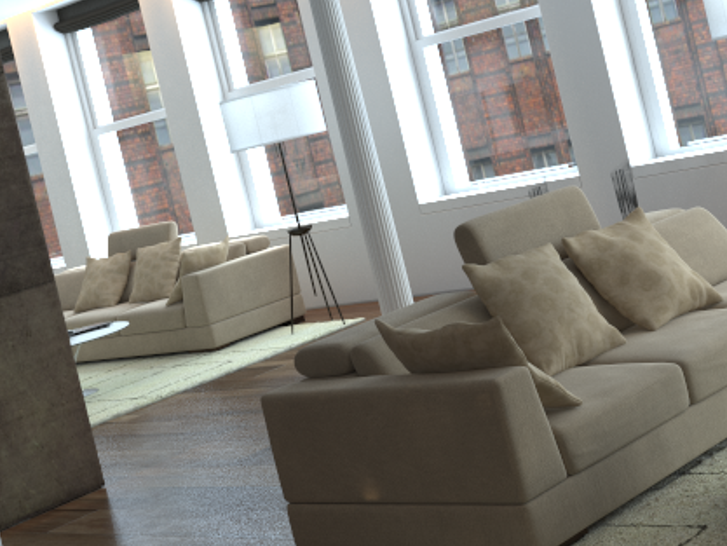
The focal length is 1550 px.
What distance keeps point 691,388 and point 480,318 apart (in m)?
0.75

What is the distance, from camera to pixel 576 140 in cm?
1038

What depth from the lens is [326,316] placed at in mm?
11633

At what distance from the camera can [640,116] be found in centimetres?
1033

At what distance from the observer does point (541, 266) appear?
5679 mm

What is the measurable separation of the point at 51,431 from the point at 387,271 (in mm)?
2251

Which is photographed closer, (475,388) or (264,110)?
(475,388)

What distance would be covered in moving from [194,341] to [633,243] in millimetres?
5489

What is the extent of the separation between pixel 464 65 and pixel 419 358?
664 cm

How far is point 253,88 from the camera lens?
41.4ft

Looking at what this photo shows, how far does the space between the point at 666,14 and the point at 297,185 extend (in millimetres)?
3624

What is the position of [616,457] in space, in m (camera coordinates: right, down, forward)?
(0.79, 0.57, 4.98)

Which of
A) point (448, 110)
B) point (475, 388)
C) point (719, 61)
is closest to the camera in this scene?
point (475, 388)

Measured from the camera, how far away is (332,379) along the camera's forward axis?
17.2 feet

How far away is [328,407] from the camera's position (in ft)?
16.5

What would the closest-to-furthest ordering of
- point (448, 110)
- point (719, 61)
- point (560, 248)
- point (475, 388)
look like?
point (475, 388)
point (560, 248)
point (719, 61)
point (448, 110)

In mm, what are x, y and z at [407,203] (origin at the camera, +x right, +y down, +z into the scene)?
(317, -516, 11429)

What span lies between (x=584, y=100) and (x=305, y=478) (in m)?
5.66

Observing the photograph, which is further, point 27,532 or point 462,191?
point 462,191

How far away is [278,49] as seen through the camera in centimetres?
1240

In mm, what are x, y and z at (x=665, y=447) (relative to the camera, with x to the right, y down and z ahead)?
(976, 562, 5188)

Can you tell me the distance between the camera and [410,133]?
37.3 feet

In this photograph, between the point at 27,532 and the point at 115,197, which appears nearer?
the point at 27,532
